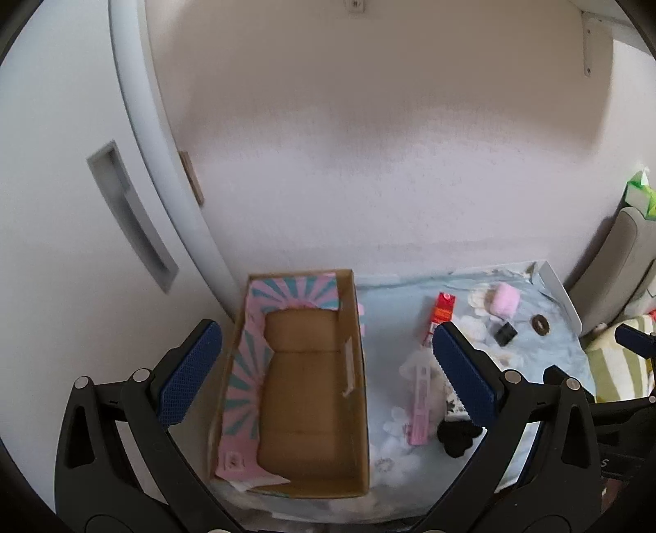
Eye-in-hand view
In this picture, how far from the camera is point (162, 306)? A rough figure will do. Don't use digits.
thirteen inches
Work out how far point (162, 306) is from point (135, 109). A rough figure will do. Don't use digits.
twelve inches
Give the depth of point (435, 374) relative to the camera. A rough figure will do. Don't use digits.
twelve inches
